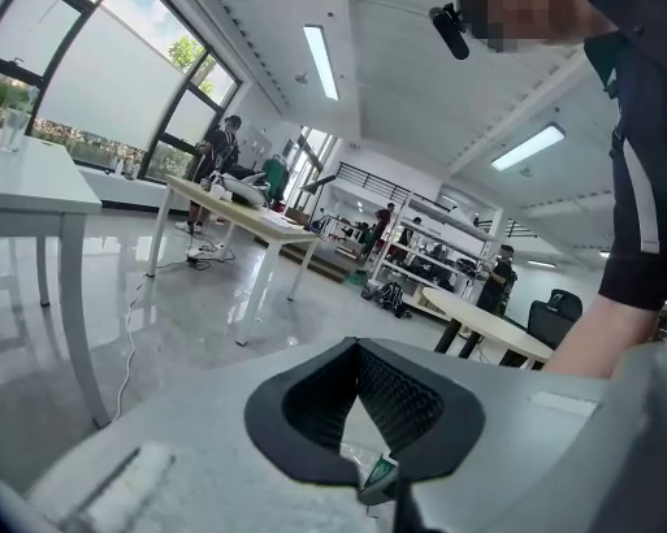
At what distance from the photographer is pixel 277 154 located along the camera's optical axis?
4236 mm

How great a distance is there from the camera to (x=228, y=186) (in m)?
1.177

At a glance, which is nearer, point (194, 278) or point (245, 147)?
point (194, 278)

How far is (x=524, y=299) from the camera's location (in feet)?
14.894

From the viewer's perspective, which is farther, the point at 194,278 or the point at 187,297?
the point at 194,278

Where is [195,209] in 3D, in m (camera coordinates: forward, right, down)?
(2.254, -1.816, -0.692)

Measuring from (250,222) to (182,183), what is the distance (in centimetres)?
58.9

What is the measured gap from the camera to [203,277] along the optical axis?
63.15 inches

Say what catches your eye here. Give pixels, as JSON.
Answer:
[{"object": "small green-and-clear scrap", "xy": [379, 477]}]

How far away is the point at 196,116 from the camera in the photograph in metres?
2.264

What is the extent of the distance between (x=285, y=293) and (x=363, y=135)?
130.30 inches

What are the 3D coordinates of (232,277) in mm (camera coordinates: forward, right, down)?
(1870, -1005, 123)

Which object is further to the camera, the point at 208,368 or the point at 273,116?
the point at 273,116

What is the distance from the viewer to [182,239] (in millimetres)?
2027

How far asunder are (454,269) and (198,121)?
194.66 inches

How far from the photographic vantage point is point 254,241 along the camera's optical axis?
339.3 cm

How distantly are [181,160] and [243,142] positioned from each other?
1.089 m

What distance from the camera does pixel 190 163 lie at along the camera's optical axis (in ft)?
8.842
